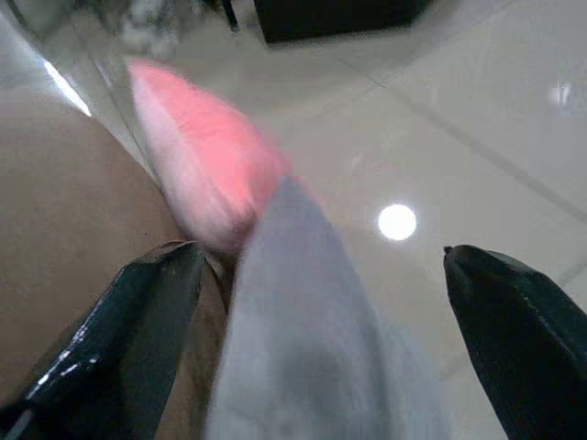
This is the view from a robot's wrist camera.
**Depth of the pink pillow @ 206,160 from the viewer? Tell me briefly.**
Roughly 31.9cm from the viewpoint.

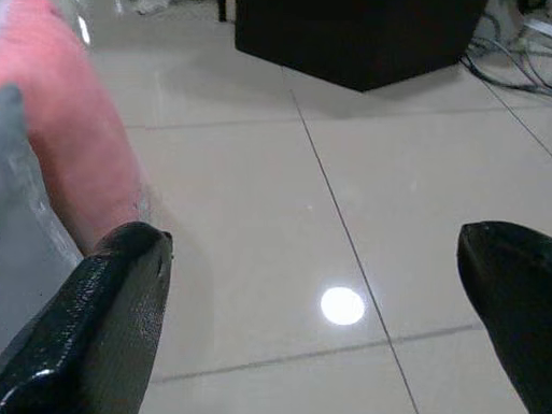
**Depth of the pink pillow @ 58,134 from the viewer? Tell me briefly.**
Roughly 47.0cm from the viewpoint.

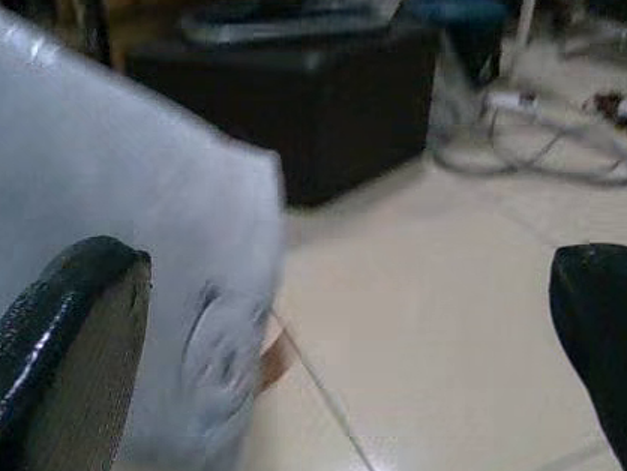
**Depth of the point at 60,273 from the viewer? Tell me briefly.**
Roughly 8.1cm from the viewpoint.

